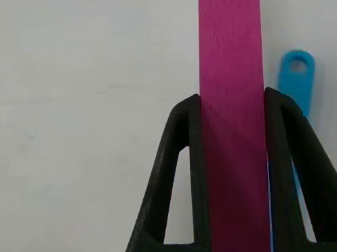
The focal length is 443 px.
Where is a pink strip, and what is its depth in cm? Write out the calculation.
Location: (229, 46)
Edges: (200, 104), (264, 101)
Span in the image = sqrt((264 - 200)^2 + (104 - 101)^2) = 64 px
Physical span ≈ 1.8 cm
Distance = focal length * physical span / span in the image = 443 * 1.8 / 64 = 12.5 cm
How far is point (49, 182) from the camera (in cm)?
22.8
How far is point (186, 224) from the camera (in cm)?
21.4
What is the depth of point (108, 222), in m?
0.219
